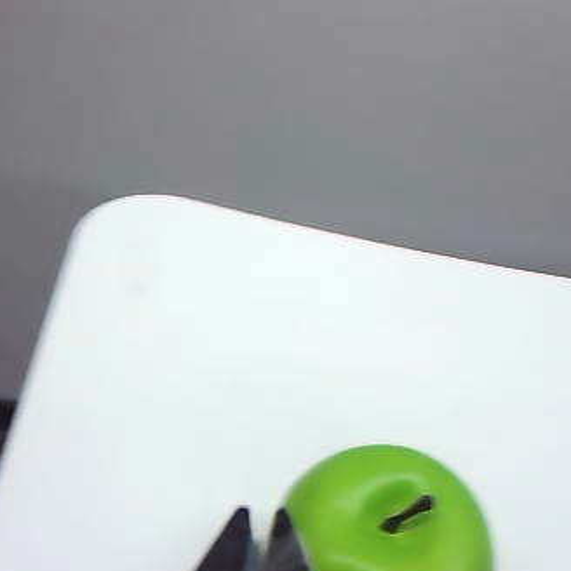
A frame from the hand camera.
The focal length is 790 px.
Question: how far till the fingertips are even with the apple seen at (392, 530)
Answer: Still 124 mm.

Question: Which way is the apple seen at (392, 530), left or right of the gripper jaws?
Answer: Right.

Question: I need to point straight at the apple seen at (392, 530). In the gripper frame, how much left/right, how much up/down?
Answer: Move 28 mm to the right and 146 mm down.

